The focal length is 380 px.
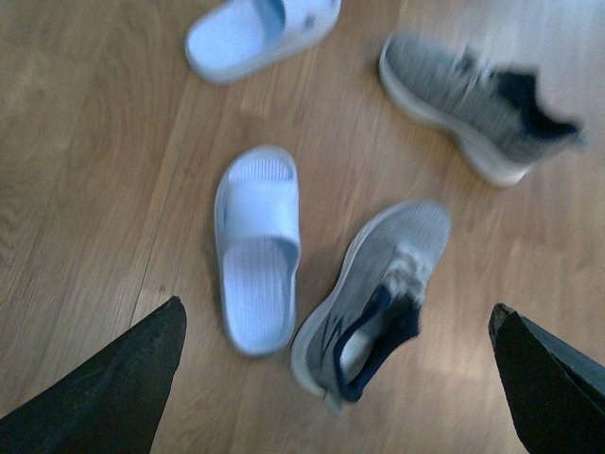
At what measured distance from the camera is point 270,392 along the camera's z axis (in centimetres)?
37.2

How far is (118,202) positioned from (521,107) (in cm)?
41.5

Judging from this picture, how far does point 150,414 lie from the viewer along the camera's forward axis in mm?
82

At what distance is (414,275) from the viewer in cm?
38.5

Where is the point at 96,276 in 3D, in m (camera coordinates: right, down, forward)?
(-0.200, 0.043, 0.365)

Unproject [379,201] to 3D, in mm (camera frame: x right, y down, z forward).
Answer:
(89, -35, 433)

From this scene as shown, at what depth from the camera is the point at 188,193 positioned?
0.398 m

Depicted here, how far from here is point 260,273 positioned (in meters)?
0.380

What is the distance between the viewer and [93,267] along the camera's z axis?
1.200ft

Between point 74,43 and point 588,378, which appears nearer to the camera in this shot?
point 588,378

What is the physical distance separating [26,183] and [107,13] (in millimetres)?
209

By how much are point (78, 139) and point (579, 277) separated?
2.004ft

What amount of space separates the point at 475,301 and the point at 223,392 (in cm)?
29.6

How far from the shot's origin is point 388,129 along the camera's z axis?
454mm

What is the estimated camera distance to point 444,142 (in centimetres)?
46.8

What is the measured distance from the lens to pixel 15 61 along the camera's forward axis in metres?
0.390

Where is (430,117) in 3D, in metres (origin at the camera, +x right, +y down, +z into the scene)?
(0.151, -0.134, 0.440)

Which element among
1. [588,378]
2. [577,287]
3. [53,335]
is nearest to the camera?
[588,378]

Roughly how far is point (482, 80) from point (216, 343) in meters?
0.376

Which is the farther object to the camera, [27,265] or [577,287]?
[577,287]

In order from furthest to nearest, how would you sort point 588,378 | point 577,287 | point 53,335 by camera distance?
1. point 577,287
2. point 53,335
3. point 588,378

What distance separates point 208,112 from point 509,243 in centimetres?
39.2

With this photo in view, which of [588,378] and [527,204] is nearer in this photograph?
[588,378]
